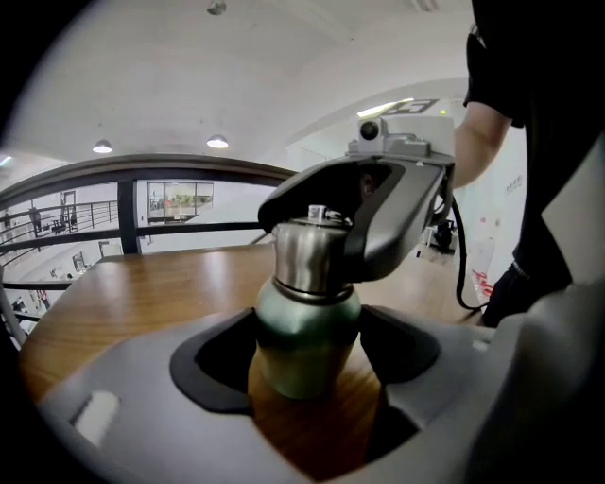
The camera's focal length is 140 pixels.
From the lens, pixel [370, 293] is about 0.25 meters away.
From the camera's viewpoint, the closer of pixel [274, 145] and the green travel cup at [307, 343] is the green travel cup at [307, 343].
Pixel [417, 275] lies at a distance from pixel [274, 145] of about 3.60 meters.
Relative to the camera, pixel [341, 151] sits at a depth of 3.64 meters.
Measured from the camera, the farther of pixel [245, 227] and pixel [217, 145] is pixel [217, 145].
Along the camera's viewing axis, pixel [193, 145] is 3.49 meters out.
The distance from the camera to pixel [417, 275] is 0.34 meters.
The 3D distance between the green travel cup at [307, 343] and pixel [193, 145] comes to 5.97 meters.
